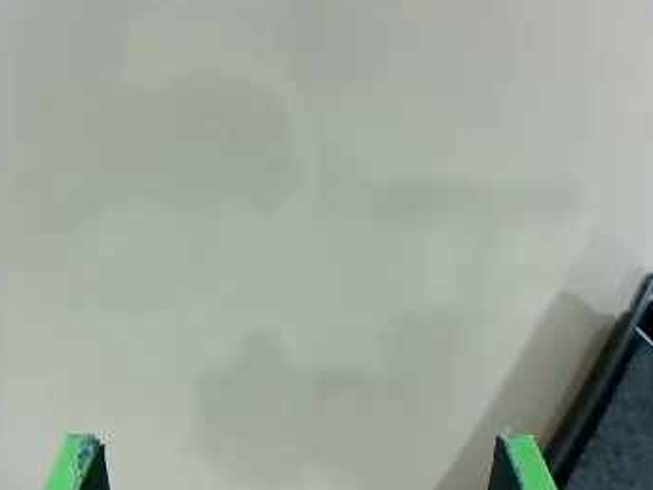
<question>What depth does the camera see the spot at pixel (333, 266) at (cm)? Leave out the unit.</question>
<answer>27.1</answer>
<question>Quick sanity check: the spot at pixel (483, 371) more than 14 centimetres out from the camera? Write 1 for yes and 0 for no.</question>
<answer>1</answer>
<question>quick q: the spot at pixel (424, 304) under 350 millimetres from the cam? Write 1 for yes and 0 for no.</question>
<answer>1</answer>
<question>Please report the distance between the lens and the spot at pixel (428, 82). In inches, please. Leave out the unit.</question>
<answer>11.5</answer>
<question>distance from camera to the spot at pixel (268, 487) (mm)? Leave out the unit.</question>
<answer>252</answer>
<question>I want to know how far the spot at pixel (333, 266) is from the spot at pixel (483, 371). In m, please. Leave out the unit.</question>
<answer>0.077</answer>
